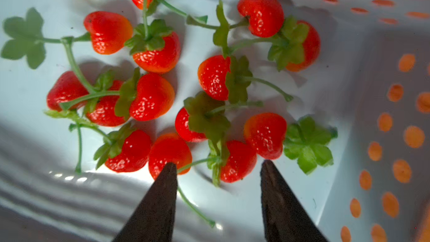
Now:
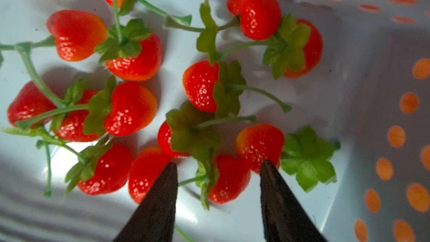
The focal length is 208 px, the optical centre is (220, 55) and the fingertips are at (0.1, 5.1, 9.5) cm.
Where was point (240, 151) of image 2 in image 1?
[248, 136]
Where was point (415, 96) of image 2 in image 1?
[400, 86]
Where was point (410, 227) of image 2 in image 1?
[395, 198]
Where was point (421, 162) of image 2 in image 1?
[404, 141]
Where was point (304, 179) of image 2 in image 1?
[305, 162]
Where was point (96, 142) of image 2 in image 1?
[119, 127]
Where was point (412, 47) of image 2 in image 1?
[398, 45]
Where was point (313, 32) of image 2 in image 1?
[311, 31]
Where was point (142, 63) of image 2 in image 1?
[164, 57]
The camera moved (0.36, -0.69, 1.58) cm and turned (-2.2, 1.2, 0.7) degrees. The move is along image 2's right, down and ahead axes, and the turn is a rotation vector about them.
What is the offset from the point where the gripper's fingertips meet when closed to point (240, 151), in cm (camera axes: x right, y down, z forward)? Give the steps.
In image 1: (248, 136)
Lens distortion: small
Corrected for the turn = (248, 136) rotated by (2.2, -1.2, -0.7) degrees = (244, 126)
Shift in y = 126 - 151 = -25 px
Pixels from centre = 126 - 55 = 71 px
Depth = (focal length × move down - pixels from centre × move ahead) / shift = (208 × (-0.69) - 71 × 1.58) / (-25) = (-143.52 - 112.18) / (-25) = -255.7 / (-25) = 10.2 cm
Right of the camera ≈ 1.0 cm
Down from the camera ≈ 4.4 cm
From the fingertips = (right, down, depth) - fingertips = (1.0, 4.4, 10.2) - (0.1, 5.1, 9.5) = (0.9, -0.7, 0.7) cm
Between the fingers? maybe
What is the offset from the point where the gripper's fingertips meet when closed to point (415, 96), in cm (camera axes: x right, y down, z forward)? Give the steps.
In image 1: (400, 86)
Lens distortion: small
Corrected for the turn = (400, 86) rotated by (2.2, -1.2, -0.7) degrees = (392, 75)
Shift in x = 392 - 415 = -23 px
Pixels from centre = 392 - 220 = 172 px
Depth = (focal length × move right - pixels from centre × move ahead) / shift = (208 × 0.36 - 172 × 1.58) / (-23) = (74.88 - 271.76) / (-23) = -196.88 / (-23) = 8.6 cm
Right of the camera = (x - centre x) × depth / focal length = (415 - 220) × 8.6 / 208 = 8.1 cm
Down from the camera = (y - centre y) × depth / focal length = (96 - 55) × 8.6 / 208 = 1.7 cm
From the fingertips = (right, down, depth) - fingertips = (8.1, 1.7, 8.6) - (0.1, 5.1, 9.5) = (8.0, -3.4, -0.9) cm
Between the fingers? no
